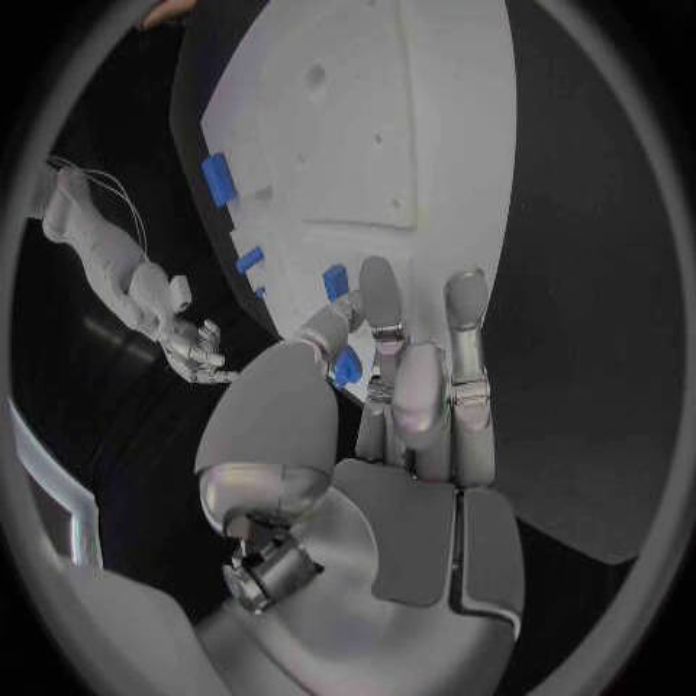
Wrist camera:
As the crow flies, the surface at 331,279 to the surface at 409,139 is 3.8 in.
The surface at 409,139 sits 3.3 in from the camera.
Between the surface at 369,132 and the surface at 509,409, the distance is 8.0 in.
As far as I can tell, the surface at 370,190 is 4.5 in from the camera.
In this image, the depth of the surface at 369,132 is roughly 3.6 in.
The z-distance from the camera to the surface at 509,409 is 5.6 in.
The camera is separated from the surface at 331,279 by 5.9 in.
